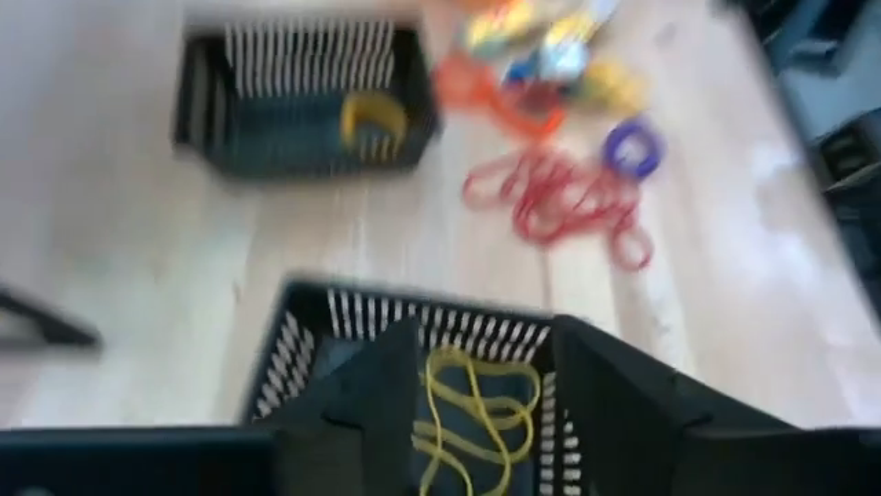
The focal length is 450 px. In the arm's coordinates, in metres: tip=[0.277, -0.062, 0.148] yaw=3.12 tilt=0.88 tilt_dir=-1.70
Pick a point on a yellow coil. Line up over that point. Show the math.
Yellow coil: at (485, 408)
Where the gripper would land: (427, 428)
Error right in the picture ≈ 0.032 m
Error up in the picture ≈ 0.012 m
Picture right, in the arm's axes = (cos(yaw), sin(yaw)) = (cos(3.12), sin(3.12)) = (-1.000, 0.022)
Picture up, in the arm's axes = (-sin(yaw), cos(yaw)) = (-0.022, -1.000)
Move = error right × picture right + error up × picture up = 0.032 × (-1.000, 0.022) + 0.012 × (-0.022, -1.000) = (-0.032, -0.011) m
Target = tip + move = (0.277, -0.062) + (-0.032, -0.011) = (0.245, -0.073) m
Distance to move = √((-0.032)² + (-0.011)²) = 0.034 m
Lined up before moving (within 0.02 m)? 0.034 ≥ 0.02, so no
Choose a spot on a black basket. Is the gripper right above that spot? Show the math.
Black basket: at (273, 69)
Where the gripper would land: (427, 428)
Error right in the picture ≈ -0.121 m
Error up in the picture ≈ 0.239 m
Picture right, in the arm's axes = (cos(yaw), sin(yaw)) = (cos(3.12), sin(3.12)) = (-1.000, 0.022)
Picture up, in the arm's axes = (-sin(yaw), cos(yaw)) = (-0.022, -1.000)
Move = error right × picture right + error up × picture up = -0.121 × (-1.000, 0.022) + 0.239 × (-0.022, -1.000) = (0.116, -0.242) m
Target = tip + move = (0.277, -0.062) + (0.116, -0.242) = (0.393, -0.304) m
Distance to move = √(0.116² + (-0.242)²) = 0.268 m
Lined up (within 0.02 m)? 0.268 ≥ 0.02, so no
